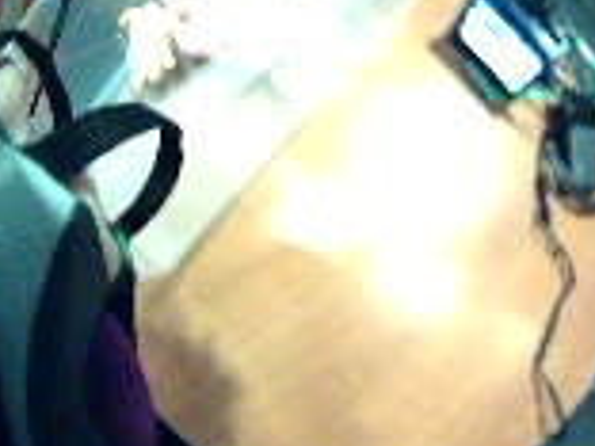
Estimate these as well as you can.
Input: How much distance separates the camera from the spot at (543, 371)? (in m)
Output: 0.259 m
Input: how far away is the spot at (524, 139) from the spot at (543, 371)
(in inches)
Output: 12.4 in
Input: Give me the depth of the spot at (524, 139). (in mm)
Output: 281 mm
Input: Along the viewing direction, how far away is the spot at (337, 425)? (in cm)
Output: 28.4 cm
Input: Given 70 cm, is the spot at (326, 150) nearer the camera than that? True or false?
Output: true
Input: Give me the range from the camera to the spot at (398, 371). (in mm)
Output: 283 mm
